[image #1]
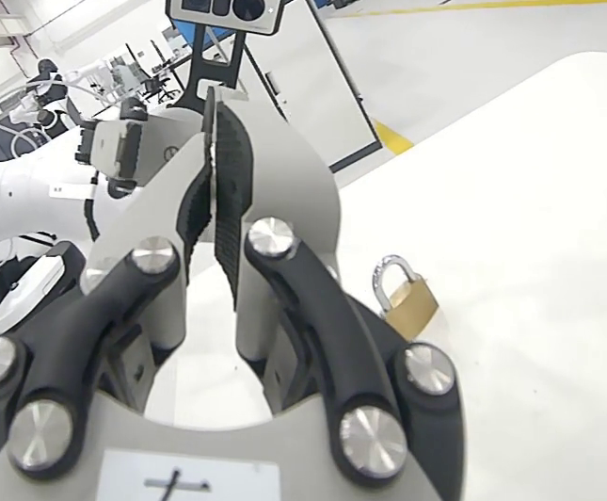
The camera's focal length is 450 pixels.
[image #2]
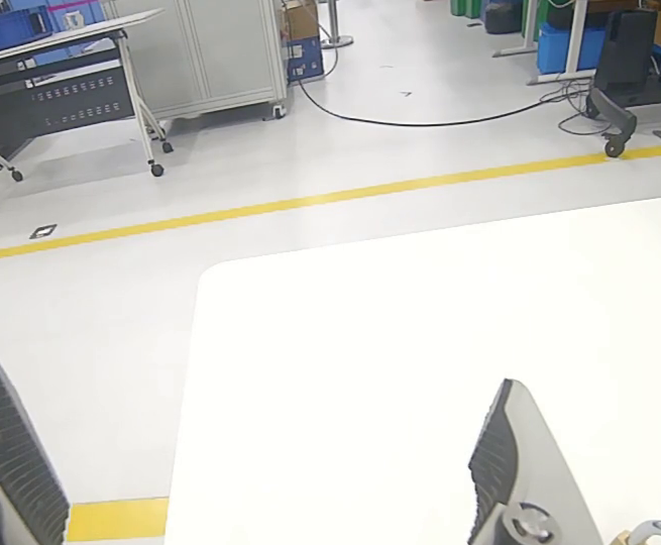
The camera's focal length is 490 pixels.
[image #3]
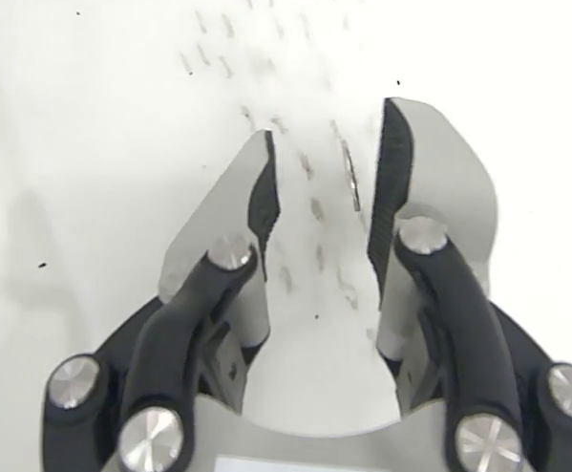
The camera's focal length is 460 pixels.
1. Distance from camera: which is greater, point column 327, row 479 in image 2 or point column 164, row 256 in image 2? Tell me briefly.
Point column 164, row 256 in image 2, it's more distant.
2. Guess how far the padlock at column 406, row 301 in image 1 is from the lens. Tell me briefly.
Maybe 37.6cm.
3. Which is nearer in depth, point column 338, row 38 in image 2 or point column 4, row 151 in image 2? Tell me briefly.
The nearer one is point column 4, row 151 in image 2.
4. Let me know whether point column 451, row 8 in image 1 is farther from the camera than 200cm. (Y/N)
Y
